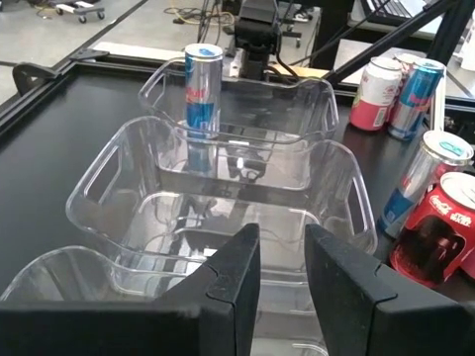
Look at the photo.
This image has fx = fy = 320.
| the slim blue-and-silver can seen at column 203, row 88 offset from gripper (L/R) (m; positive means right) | -0.09 |
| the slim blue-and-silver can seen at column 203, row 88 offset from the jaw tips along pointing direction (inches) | 15 |
